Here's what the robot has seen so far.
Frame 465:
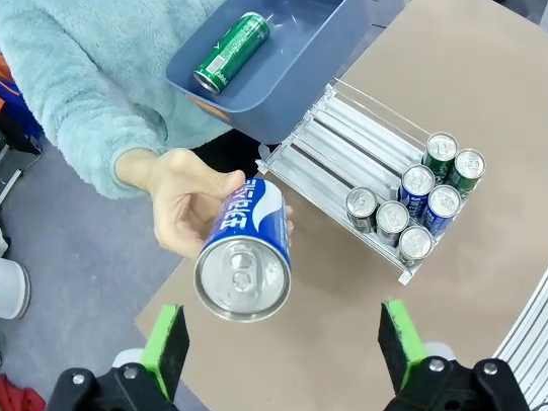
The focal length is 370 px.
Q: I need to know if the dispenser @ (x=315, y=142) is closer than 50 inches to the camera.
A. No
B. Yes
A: B
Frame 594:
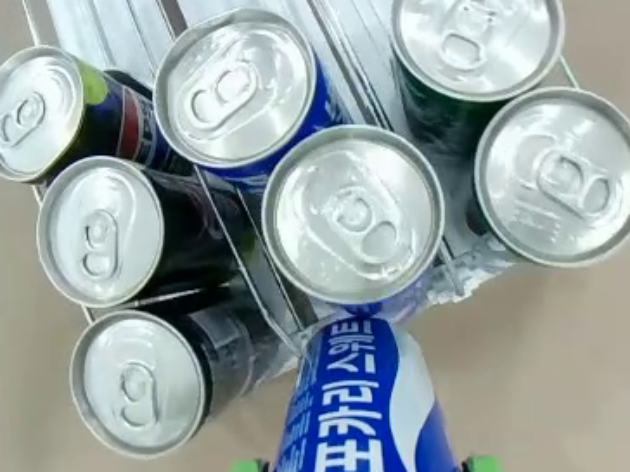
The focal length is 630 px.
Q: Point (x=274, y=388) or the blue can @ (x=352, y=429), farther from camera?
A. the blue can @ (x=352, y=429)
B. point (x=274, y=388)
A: B
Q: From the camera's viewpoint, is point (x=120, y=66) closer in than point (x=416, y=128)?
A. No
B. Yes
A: A
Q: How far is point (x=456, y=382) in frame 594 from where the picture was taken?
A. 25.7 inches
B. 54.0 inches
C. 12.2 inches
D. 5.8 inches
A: C
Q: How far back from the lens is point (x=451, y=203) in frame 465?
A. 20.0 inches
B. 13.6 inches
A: A
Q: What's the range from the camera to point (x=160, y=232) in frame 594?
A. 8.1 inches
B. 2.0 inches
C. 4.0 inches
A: A
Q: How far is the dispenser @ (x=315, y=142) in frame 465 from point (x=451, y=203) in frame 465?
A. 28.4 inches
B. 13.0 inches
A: B
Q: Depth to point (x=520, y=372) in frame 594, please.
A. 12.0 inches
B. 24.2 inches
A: A
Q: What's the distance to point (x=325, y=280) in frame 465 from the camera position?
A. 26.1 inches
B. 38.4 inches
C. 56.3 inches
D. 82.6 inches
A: A
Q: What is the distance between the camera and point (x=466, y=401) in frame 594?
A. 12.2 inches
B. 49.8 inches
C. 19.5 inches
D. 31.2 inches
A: A
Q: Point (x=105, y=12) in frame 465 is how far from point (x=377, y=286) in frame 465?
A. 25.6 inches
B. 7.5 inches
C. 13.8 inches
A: A
